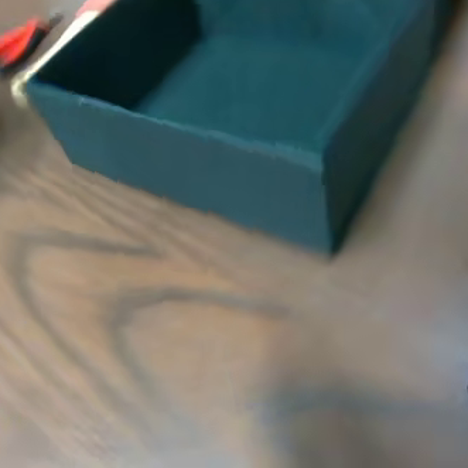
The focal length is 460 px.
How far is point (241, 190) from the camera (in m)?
0.24
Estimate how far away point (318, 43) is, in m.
0.35
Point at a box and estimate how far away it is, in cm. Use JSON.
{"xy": [228, 94], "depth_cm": 34.9}
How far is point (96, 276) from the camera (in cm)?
27.8
